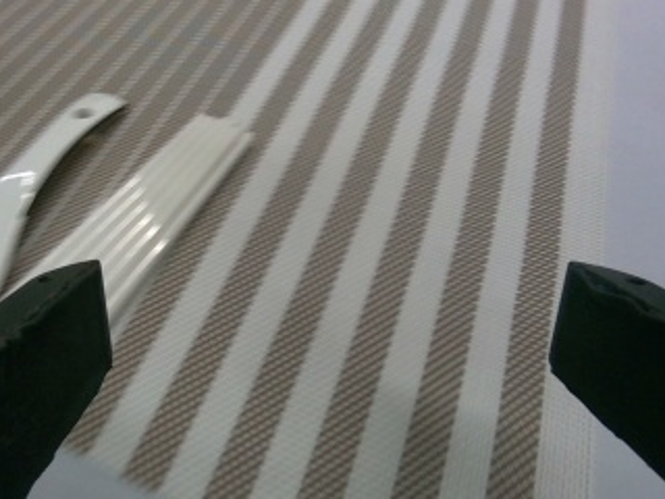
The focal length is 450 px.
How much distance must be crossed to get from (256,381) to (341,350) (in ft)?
0.090

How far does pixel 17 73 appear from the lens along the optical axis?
19.3cm

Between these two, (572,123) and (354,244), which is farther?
(572,123)

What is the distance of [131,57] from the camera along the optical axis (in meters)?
0.204

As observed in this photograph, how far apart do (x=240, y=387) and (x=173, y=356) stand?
23mm

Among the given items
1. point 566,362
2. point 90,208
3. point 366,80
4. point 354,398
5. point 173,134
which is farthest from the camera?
point 366,80

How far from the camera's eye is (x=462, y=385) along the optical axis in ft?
0.448

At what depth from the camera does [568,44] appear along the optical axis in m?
0.229

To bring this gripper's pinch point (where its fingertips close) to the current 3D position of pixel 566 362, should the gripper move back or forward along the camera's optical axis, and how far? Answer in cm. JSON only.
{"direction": "back", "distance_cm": 2.9}

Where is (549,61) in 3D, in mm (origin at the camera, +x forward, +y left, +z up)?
(221, -100, 88)

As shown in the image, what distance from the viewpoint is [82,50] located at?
204 millimetres

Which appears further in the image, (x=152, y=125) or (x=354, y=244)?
(x=152, y=125)

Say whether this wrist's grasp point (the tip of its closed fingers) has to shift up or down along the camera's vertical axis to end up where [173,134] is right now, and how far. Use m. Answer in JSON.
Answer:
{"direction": "up", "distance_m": 0.054}

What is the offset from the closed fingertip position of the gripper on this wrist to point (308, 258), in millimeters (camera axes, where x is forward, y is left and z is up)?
(42, 6, 3)

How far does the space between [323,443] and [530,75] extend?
0.606 feet

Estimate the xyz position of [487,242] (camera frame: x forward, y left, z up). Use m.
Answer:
(0.164, -0.054, 0.003)

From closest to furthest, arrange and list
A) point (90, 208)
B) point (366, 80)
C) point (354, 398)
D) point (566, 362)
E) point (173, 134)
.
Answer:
point (566, 362)
point (354, 398)
point (90, 208)
point (173, 134)
point (366, 80)

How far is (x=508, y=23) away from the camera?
234mm

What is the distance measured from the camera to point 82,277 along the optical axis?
7.1 cm

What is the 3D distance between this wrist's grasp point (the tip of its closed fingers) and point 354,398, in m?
0.042

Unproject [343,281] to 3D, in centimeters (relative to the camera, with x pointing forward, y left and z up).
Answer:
(15.1, -0.3, -1.1)

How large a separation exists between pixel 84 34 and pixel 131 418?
0.190m

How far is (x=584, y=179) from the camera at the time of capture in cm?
18.3

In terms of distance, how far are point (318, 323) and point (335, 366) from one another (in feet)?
0.048

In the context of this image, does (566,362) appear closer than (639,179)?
Yes

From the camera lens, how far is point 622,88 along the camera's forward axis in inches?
8.43

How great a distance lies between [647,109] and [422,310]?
14.6cm
